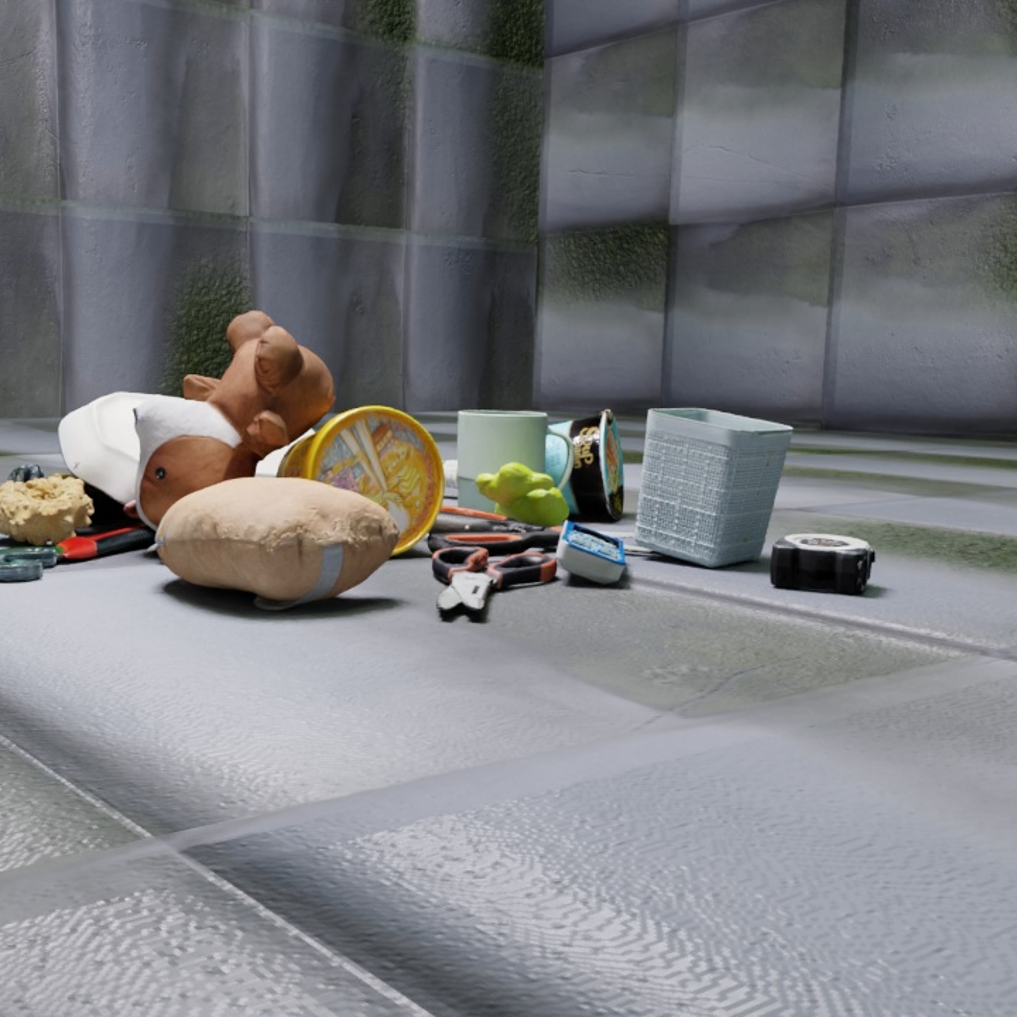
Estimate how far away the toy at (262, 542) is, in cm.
88.8
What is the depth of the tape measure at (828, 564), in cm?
92.9
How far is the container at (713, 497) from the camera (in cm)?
103.0
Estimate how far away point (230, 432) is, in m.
0.95
